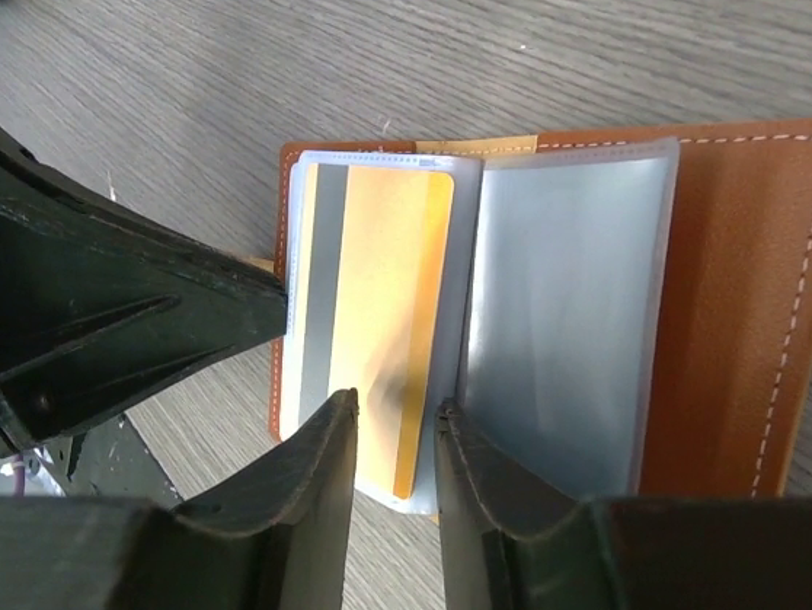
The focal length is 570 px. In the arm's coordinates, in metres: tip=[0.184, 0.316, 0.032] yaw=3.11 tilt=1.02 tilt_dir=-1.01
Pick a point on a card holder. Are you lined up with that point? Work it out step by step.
Card holder: pixel (766, 194)
Spot straight below the gripper: (394, 407)
Error right in the picture ≈ 0.080 m
Error up in the picture ≈ 0.049 m
Picture right, in the arm's axes = (cos(yaw), sin(yaw)) = (cos(3.11), sin(3.11)) = (-1.000, 0.032)
Picture up, in the arm's axes = (-sin(yaw), cos(yaw)) = (-0.032, -1.000)
Move = error right * picture right + error up * picture up = 0.080 * (-1.000, 0.032) + 0.049 * (-0.032, -1.000) = (-0.082, -0.046) m
New position = tip + move = (0.184, 0.316) + (-0.082, -0.046) = (0.102, 0.270) m
Length of the move = sqrt((-0.082)^2 + (-0.046)^2) = 0.094 m
Lined up (within 0.02 m)? 0.094 >= 0.02, so no
